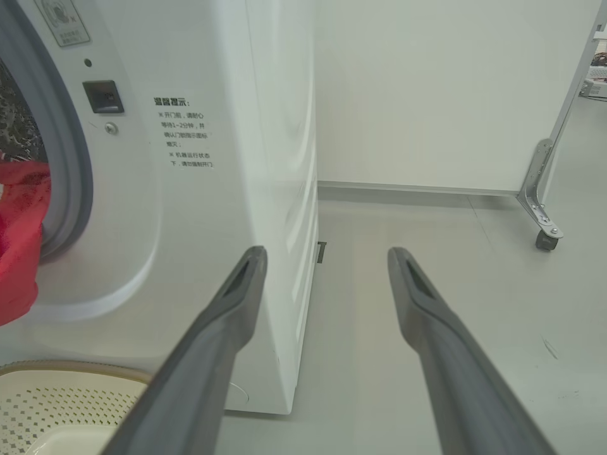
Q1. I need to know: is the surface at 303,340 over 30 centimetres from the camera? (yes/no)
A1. Yes.

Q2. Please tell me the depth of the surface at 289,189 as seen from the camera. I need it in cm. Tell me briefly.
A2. About 38.8 centimetres from the camera.

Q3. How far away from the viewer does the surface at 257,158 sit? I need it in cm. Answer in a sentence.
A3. I'd say 24.2 centimetres.

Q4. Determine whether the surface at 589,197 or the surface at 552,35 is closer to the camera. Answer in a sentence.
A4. It's the surface at 552,35.

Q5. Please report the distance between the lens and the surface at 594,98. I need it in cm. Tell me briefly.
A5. Around 201.9 centimetres.

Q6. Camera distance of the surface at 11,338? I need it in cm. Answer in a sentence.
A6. Its depth is about 37.9 centimetres.

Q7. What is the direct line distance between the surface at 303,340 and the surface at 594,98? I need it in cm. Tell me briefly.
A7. Close to 271.4 centimetres.

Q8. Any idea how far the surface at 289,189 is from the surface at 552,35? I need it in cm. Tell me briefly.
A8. Looks like 69.7 centimetres.

